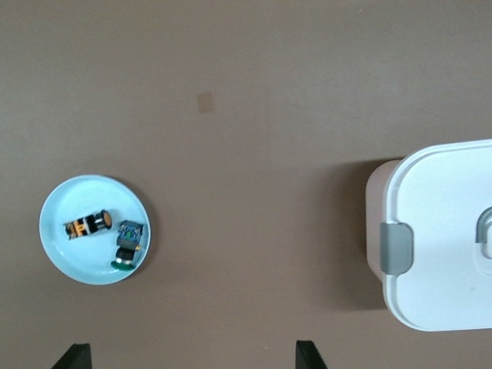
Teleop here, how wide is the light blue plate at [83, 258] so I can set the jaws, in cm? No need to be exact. around 18 cm
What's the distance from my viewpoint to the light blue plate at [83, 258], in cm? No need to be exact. around 60 cm
